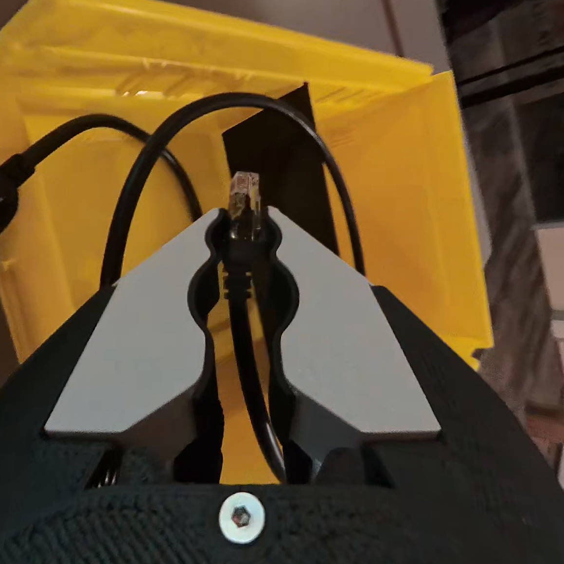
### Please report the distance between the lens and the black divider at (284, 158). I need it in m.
about 0.224 m

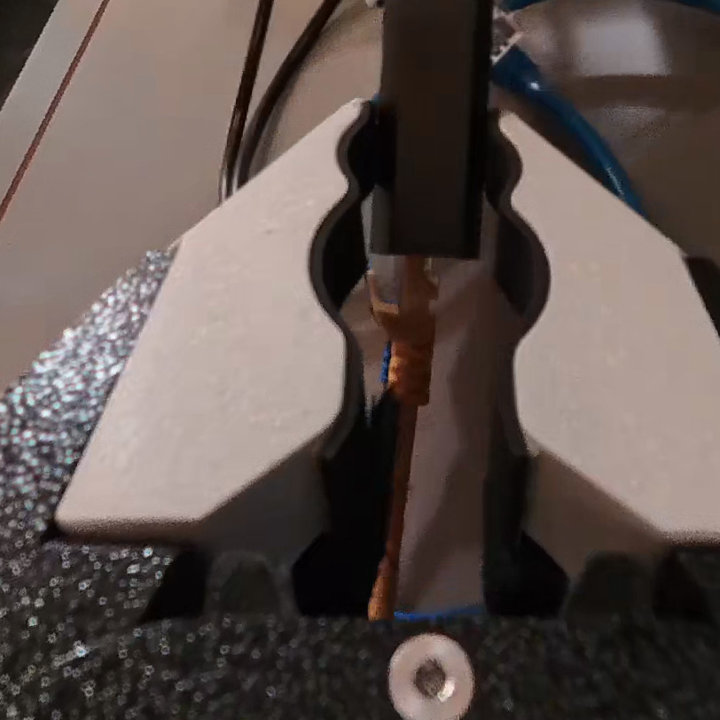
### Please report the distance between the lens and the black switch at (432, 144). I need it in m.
about 0.124 m

